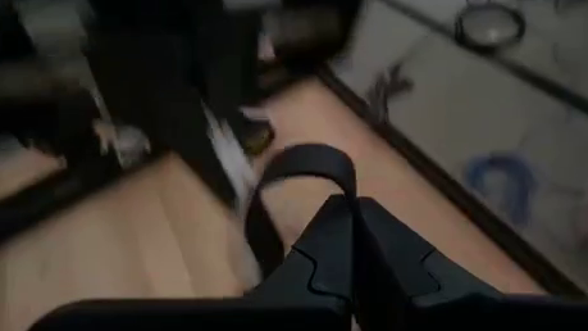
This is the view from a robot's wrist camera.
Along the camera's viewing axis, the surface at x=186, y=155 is 161 millimetres out.
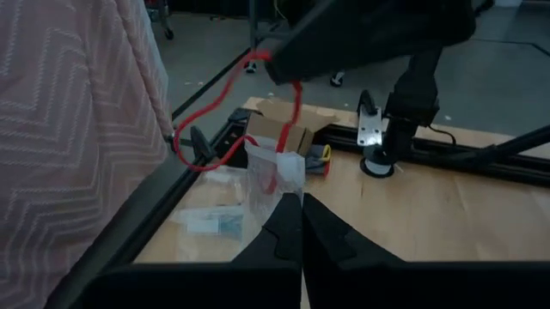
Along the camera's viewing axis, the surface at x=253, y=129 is 479 millimetres out.
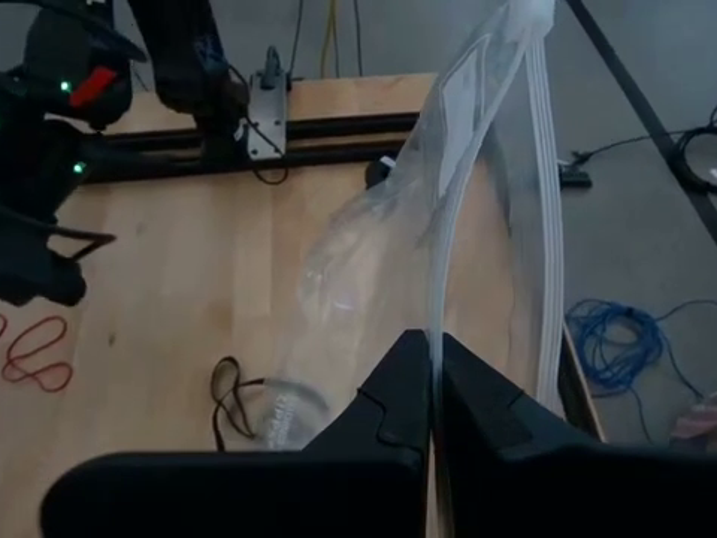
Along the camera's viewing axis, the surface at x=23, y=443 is 490 millimetres out.
